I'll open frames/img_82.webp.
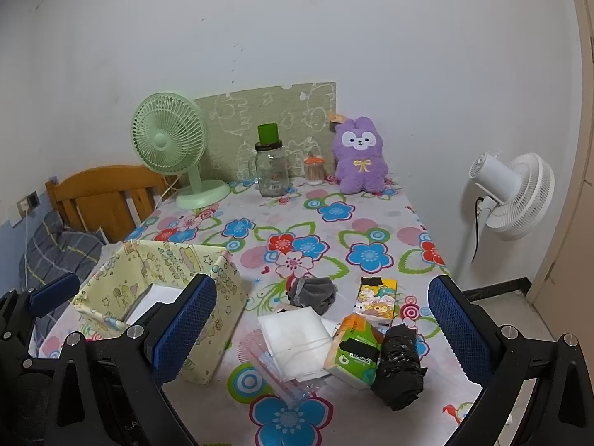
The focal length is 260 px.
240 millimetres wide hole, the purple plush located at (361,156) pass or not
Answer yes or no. Yes
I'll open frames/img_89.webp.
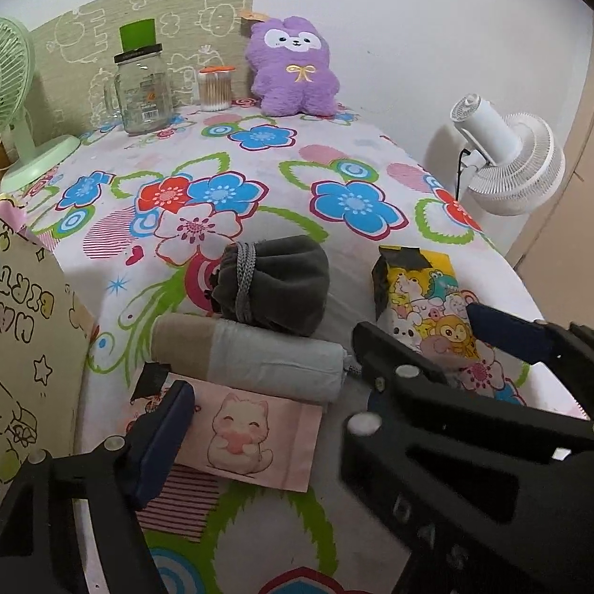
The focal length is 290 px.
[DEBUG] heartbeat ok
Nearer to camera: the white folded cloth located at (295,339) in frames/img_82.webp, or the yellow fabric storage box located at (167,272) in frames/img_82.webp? The white folded cloth
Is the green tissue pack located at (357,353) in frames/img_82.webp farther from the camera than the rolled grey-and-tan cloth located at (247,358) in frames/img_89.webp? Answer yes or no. Yes
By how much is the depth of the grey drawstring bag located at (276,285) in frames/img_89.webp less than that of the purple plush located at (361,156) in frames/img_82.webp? 512 millimetres
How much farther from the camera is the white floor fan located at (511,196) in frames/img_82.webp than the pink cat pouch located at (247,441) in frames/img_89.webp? 484 millimetres
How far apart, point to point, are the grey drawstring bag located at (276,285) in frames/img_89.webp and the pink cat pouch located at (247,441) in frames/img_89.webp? ~68 millimetres
